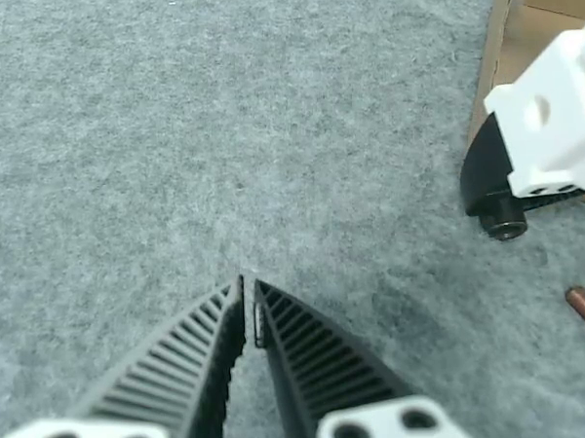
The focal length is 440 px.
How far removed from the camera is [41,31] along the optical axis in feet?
0.82

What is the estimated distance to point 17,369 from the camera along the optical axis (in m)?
0.17

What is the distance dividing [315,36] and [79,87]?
0.13 m

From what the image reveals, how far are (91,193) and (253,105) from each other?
9.0 cm

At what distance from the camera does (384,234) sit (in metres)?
0.20

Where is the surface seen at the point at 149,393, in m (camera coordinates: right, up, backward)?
(-0.027, -0.033, -0.082)

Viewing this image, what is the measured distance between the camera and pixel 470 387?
17.3cm

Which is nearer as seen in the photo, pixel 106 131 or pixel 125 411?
pixel 125 411

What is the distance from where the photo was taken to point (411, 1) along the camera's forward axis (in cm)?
27.7

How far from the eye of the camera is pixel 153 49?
0.804 feet

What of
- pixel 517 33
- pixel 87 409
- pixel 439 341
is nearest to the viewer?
pixel 87 409

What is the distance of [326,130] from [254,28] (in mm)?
78

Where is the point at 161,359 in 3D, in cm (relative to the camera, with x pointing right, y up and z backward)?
(-2.7, -2.9, -9.1)

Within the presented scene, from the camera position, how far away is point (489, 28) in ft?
0.82

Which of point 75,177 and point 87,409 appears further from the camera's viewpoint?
point 75,177

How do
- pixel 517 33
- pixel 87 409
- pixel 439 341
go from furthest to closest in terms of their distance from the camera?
pixel 517 33
pixel 439 341
pixel 87 409

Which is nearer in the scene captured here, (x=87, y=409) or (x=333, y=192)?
(x=87, y=409)

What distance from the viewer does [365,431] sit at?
7.1cm

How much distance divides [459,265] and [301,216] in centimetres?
7.3

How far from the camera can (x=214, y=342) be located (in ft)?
0.32

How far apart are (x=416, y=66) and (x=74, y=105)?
18.7 centimetres

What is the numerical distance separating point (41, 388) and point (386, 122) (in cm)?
19.6

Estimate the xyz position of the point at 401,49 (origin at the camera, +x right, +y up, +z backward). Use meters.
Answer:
(0.064, 0.099, -0.259)
